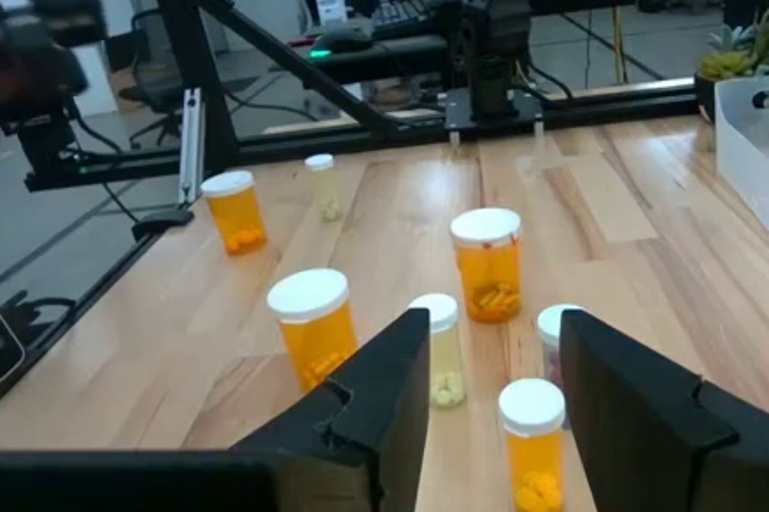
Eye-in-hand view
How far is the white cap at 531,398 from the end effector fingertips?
13.2 centimeters.
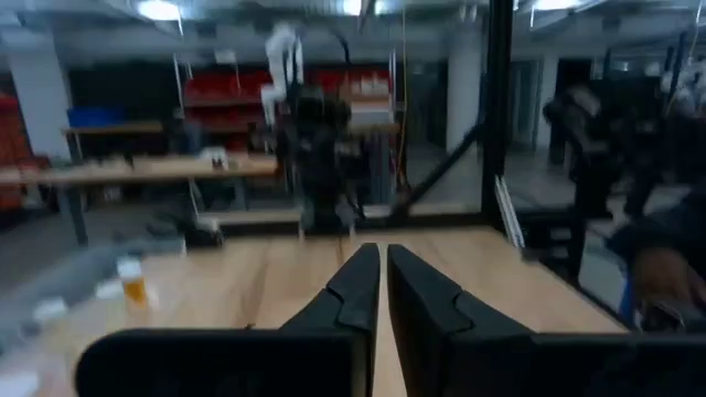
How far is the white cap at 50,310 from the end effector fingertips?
43.4 centimeters.
